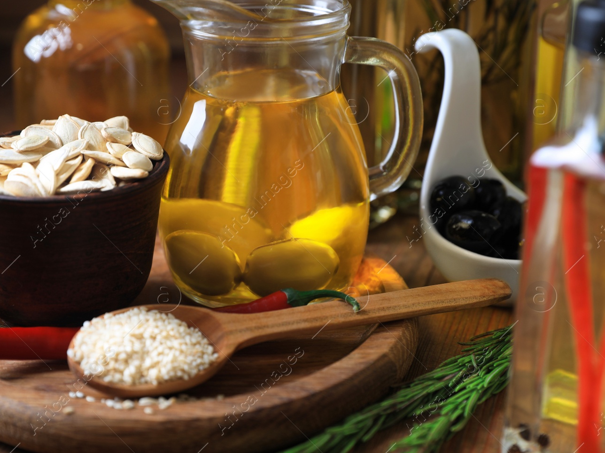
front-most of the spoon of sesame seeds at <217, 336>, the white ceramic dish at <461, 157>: spoon of sesame seeds
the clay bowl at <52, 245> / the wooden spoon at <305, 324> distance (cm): 11.7
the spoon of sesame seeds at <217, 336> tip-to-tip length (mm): 193
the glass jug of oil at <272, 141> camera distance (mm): 520
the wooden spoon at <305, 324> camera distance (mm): 495
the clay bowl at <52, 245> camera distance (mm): 490
